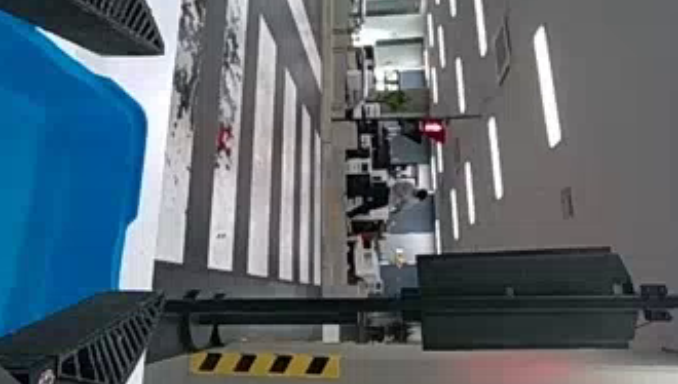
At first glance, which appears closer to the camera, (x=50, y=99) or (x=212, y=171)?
(x=50, y=99)

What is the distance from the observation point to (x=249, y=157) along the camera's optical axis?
3429 millimetres

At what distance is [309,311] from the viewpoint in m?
1.578

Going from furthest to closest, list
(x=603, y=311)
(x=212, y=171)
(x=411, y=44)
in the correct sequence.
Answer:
(x=411, y=44)
(x=212, y=171)
(x=603, y=311)

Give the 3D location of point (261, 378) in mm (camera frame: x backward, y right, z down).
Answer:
(-2301, -395, 952)

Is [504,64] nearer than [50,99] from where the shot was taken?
No

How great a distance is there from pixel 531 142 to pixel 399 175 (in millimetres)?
2883

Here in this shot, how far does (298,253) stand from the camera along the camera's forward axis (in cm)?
496.4

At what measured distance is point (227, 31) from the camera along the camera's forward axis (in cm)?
300.3

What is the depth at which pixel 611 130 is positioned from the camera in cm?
327.0

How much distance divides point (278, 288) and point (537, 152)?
285.0 centimetres

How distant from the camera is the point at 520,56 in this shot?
490.7cm

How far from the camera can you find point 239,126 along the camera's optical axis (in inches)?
126.17

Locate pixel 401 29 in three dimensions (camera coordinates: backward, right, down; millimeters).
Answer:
(-6861, 971, -2531)

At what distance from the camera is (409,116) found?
22.492 feet

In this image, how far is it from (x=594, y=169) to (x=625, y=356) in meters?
1.598

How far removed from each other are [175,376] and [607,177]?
10.295 ft

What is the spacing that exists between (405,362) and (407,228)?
5.109 metres

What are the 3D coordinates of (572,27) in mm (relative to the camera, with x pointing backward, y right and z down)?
(-3821, 2001, -1416)

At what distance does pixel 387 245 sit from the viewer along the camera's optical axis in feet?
23.862

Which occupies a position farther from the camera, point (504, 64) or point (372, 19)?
point (372, 19)

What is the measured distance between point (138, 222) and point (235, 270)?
2558mm

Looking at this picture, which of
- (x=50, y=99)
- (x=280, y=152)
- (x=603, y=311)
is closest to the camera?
(x=50, y=99)
